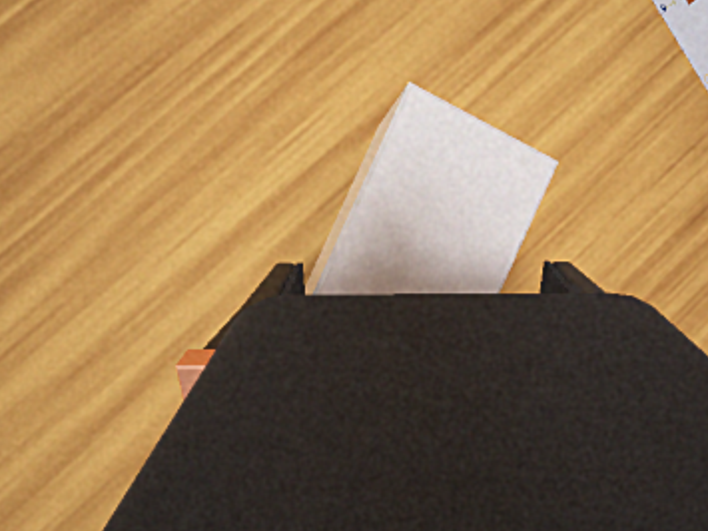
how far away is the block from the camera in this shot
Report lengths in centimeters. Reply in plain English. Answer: I'd say 12.7cm.
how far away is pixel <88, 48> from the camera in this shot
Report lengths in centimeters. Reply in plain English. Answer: I'd say 16.9cm.
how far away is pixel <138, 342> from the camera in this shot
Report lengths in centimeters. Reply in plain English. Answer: I'd say 17.9cm.
